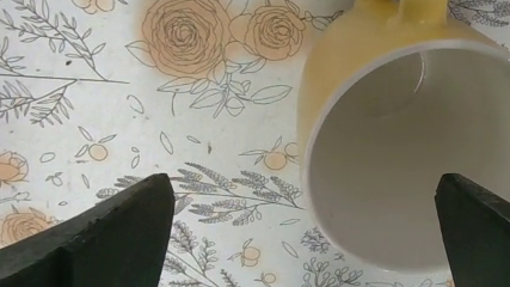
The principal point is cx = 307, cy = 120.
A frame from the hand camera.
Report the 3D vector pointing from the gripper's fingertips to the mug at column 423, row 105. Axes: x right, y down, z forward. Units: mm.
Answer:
57, -25, 99
